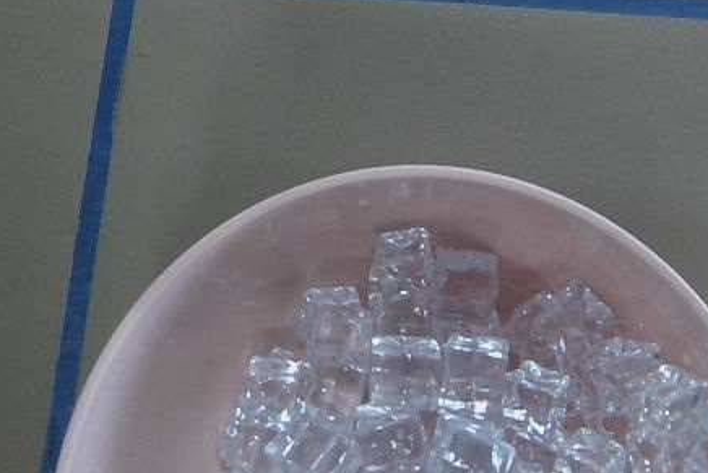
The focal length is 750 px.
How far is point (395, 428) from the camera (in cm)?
25.3
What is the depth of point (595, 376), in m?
0.251
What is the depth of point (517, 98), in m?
0.320
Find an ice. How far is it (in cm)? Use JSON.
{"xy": [473, 360], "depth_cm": 25.7}
